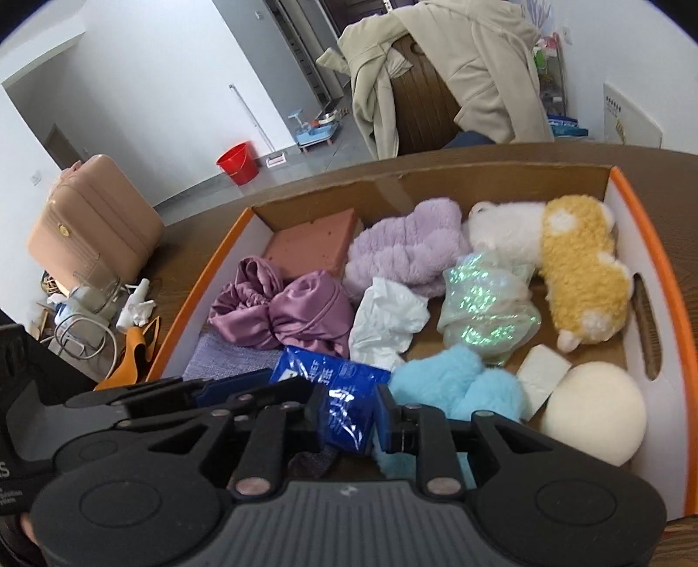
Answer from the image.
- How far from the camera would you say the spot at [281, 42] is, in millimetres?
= 2153
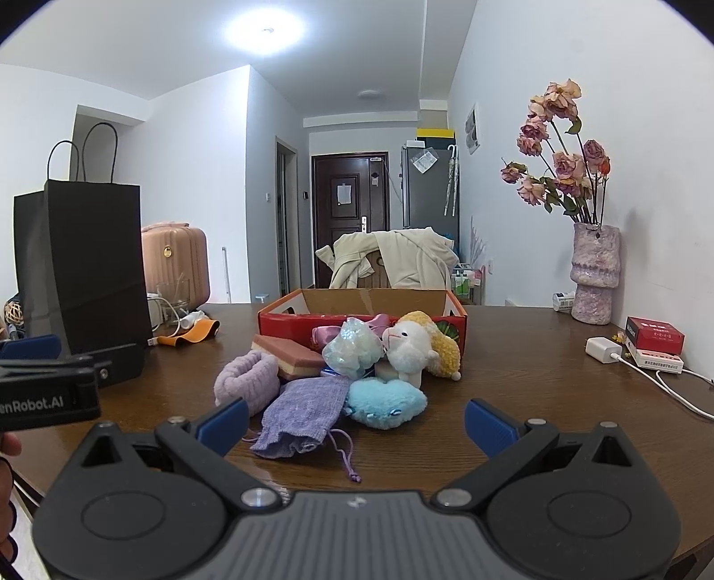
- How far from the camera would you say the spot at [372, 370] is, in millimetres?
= 409
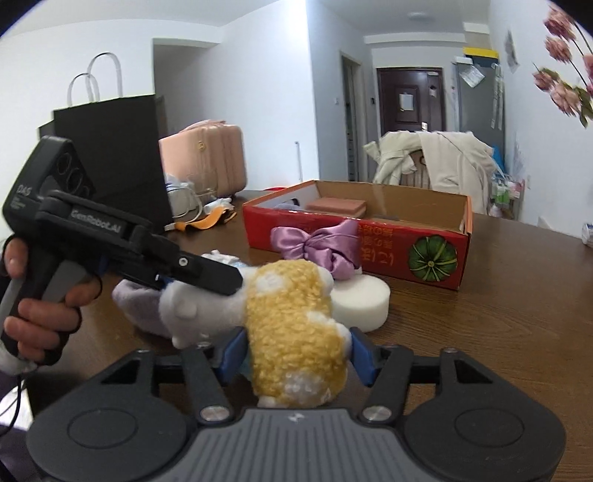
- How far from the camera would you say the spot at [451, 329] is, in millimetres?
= 230
